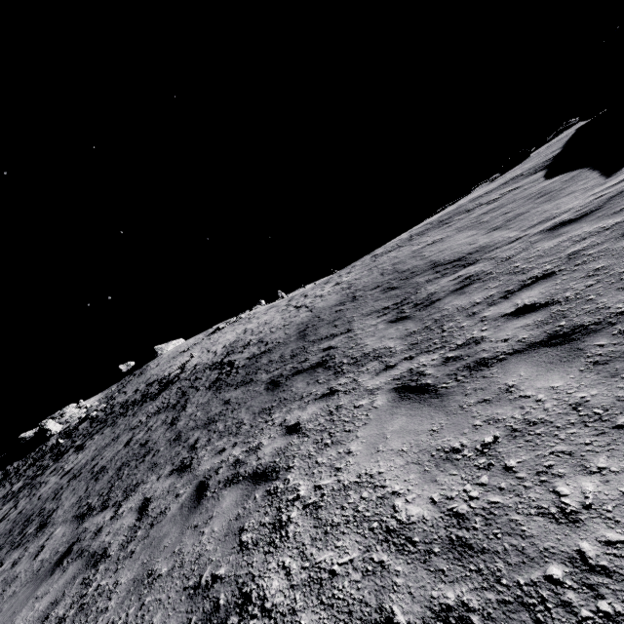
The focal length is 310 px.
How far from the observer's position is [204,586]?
121 inches

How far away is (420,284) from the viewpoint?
10.3 metres

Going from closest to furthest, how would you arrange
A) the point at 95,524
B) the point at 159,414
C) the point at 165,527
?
the point at 165,527 < the point at 95,524 < the point at 159,414

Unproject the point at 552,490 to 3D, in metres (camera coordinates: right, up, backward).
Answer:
(1.47, -1.10, -1.91)

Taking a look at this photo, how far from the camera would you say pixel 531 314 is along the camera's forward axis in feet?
13.5

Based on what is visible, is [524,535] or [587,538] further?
[524,535]

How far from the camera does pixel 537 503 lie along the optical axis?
190 centimetres

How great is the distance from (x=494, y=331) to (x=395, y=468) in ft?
8.32

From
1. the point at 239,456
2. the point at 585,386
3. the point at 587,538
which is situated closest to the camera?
the point at 587,538

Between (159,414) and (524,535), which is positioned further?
(159,414)

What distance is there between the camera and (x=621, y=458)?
1831 mm

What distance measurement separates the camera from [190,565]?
11.7 feet

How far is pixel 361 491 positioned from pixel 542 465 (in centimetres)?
153

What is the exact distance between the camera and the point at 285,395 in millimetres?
7898

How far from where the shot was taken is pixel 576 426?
7.24ft

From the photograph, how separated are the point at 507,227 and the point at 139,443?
51.4 feet

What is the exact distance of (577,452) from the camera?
203 centimetres

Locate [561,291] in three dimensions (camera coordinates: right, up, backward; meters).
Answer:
(3.34, 0.28, -4.18)

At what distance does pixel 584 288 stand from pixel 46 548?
12.7 metres

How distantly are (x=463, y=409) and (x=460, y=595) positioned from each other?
1754mm

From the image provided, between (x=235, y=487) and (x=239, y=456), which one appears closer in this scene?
(x=235, y=487)

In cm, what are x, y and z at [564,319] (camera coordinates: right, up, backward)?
(286, -8, -354)

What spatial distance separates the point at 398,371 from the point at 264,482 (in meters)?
2.63
